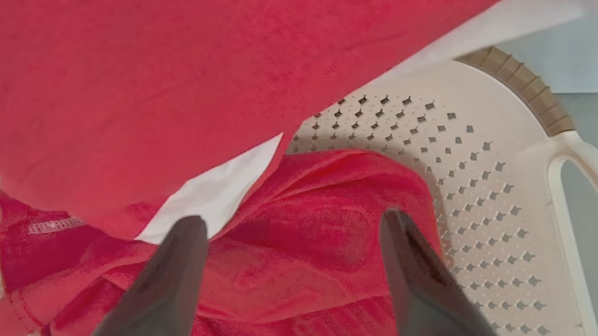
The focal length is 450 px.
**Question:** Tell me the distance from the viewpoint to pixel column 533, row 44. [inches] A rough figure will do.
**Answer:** 10 in

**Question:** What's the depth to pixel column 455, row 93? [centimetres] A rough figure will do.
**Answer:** 22 cm

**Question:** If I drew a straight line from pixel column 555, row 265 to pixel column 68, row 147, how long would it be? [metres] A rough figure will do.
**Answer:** 0.21 m

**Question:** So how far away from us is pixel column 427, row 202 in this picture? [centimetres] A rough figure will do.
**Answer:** 25 cm

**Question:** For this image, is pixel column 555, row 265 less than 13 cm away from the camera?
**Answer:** nope

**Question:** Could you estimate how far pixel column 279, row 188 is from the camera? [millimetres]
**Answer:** 229 mm

